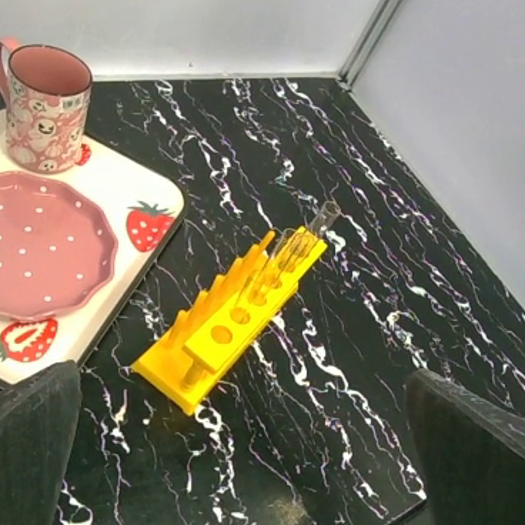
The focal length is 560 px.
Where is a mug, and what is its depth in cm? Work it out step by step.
Pixel: (44, 83)
Edge pixels: (22, 166), (44, 46)
Size in the image = sqrt((44 - 22)^2 + (166 - 46)^2) = 122 px
True size ≈ 13.5 cm
Depth = focal length * true size / size in the image = 560 * 13.5 / 122 = 62.0 cm
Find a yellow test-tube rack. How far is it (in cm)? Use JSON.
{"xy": [210, 334], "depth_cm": 53.1}
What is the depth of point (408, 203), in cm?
91.7
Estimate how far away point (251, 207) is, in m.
0.77
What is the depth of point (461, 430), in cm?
11.1
